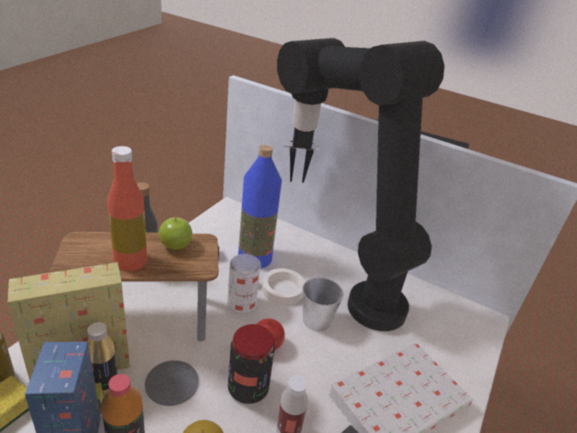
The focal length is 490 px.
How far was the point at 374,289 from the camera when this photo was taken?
1.07 meters

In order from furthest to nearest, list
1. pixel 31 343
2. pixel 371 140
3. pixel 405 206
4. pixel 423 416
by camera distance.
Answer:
pixel 371 140 > pixel 405 206 > pixel 423 416 > pixel 31 343

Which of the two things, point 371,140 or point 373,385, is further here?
point 371,140

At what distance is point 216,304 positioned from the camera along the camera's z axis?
110.2cm

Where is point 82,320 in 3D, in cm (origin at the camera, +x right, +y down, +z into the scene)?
(-34.8, 17.6, 83.1)

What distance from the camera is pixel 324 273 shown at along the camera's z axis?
4.050 feet

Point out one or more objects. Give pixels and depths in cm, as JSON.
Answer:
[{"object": "box", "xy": [63, 390], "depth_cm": 66.4}, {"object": "bottle", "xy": [293, 406], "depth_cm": 80.0}]

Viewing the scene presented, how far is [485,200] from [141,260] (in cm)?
73.7

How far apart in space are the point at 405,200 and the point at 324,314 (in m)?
0.29

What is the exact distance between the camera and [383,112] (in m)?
0.92

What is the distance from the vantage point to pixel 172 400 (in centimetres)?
88.7

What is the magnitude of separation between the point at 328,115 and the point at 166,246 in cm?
50.7

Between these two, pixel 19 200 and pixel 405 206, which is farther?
pixel 19 200

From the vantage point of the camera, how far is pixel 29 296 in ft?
2.52

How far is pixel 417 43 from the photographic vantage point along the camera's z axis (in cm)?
89.6

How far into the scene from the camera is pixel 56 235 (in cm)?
231.2

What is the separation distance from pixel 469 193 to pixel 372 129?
0.26 meters

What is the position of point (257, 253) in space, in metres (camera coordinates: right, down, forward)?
(-0.076, 0.090, 1.192)
